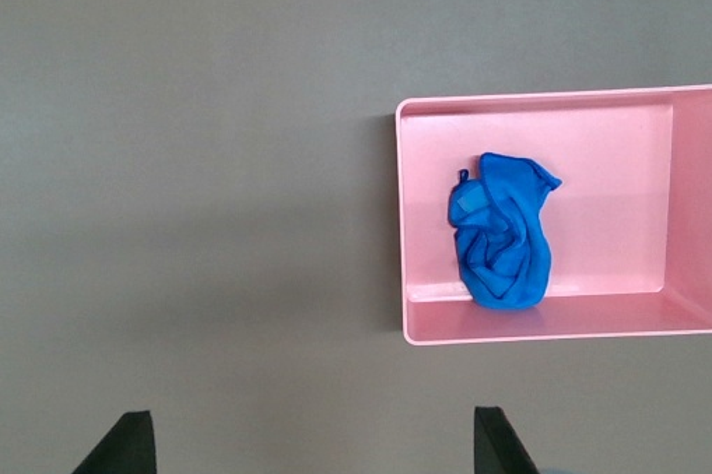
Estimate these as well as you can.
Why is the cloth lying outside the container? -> The cloth is actually inside the container, not outside it.
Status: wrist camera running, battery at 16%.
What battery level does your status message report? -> The status message reports the battery at 16%.
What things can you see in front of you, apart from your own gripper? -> A pink tray and a blue cloth
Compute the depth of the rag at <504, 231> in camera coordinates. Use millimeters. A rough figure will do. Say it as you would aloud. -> Five hundred eighty-nine millimetres
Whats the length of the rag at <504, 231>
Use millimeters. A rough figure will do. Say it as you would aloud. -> One hundred sixty-eight millimetres
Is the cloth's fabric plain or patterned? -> Plain, with folds and creases
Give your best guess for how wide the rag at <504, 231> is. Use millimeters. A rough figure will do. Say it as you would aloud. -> Ninety-nine millimetres
